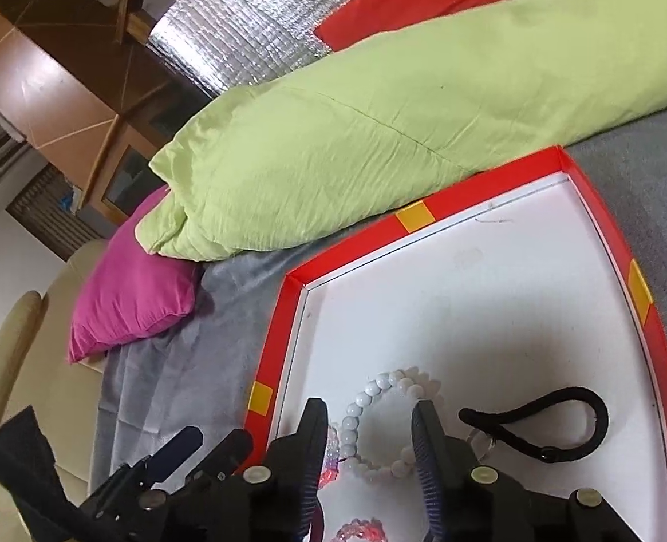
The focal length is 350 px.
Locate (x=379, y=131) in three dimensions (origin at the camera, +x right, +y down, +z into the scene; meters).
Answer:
(0.038, -0.124, 0.292)

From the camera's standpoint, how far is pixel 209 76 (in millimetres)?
862

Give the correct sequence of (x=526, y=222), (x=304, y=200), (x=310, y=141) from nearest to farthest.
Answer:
(x=526, y=222)
(x=310, y=141)
(x=304, y=200)

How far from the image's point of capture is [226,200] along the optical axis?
0.385 metres

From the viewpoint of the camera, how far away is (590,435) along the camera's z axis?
0.351ft

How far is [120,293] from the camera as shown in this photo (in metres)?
0.578

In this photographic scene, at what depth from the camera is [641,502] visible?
2.87 inches

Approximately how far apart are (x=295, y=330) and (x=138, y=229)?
0.376 metres

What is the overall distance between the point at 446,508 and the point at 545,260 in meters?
0.168

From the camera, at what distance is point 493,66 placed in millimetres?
226

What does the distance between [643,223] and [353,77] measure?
26.3cm

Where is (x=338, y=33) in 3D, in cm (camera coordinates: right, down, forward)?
(-0.4, -56.5, 69.6)

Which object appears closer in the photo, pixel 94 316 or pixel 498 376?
pixel 498 376

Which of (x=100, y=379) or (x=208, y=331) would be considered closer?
(x=208, y=331)

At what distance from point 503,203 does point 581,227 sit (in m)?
0.067

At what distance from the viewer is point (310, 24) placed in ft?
2.369

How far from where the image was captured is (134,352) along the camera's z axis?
0.620 metres
